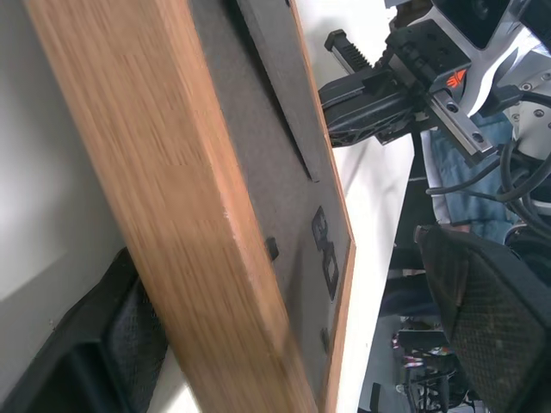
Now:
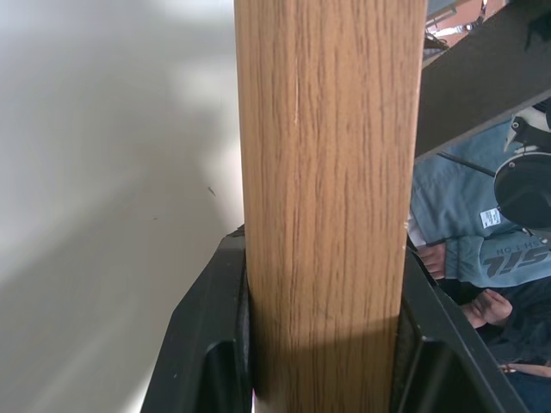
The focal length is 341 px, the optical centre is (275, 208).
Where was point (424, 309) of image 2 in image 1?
on the gripper
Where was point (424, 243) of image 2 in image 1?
[448, 221]
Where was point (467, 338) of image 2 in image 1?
on the gripper
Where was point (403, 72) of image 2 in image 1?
moved
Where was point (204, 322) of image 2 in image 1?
on the gripper
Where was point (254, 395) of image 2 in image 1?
out of view
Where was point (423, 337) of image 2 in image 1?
on the gripper
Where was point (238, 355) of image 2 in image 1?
on the gripper
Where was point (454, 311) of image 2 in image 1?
on the gripper
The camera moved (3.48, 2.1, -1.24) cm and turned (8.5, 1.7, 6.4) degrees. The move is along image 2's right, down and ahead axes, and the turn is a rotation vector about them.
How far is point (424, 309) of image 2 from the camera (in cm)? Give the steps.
Same point in image 1: it moves with the camera, so can't triangulate
Depth by eye ≈ 6.0 cm
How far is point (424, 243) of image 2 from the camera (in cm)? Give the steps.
Same point in image 1: (448, 221)
Lens distortion: small
Corrected for the turn = (448, 221) rotated by (-8.5, -1.7, -6.4) degrees = (441, 253)
Parallax in x = 441 − 424 = 17 px
Pixels from centre = 441 − 275 = 166 px
Depth = (focal length × move right − pixels from centre × move ahead) / parallax = (341 × 3.48 − 166 × (-1.24)) / 17 = (1186.68 − (-205.84)) / 17 = 1392.52 / 17 = 81.9 cm
